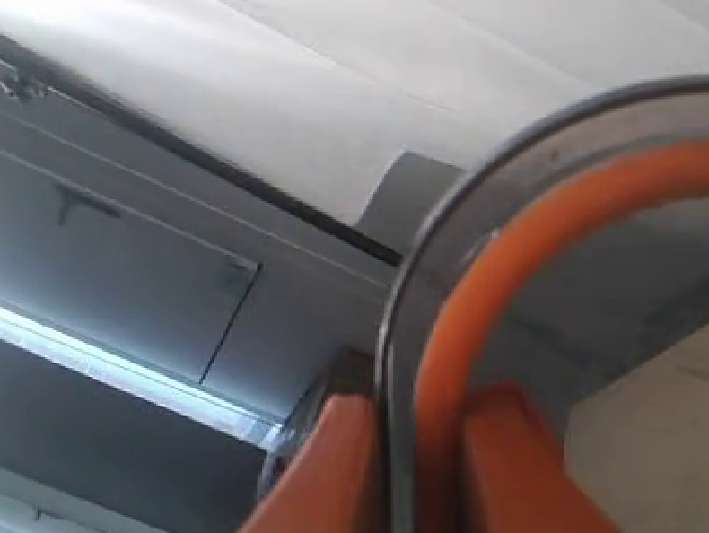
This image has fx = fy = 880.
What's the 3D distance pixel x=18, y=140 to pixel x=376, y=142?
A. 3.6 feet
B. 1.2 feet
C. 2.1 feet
A
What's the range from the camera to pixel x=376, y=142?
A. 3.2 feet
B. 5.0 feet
A
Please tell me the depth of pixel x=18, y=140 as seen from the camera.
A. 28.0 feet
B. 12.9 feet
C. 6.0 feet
C
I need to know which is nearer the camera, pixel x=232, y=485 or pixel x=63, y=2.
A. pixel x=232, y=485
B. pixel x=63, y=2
B
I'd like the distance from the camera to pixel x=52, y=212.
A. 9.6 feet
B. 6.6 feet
B
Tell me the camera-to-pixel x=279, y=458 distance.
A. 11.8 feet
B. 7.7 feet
B
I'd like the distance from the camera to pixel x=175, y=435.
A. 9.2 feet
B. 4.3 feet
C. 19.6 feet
A
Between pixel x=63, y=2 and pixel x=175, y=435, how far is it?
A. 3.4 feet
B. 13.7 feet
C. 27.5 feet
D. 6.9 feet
D
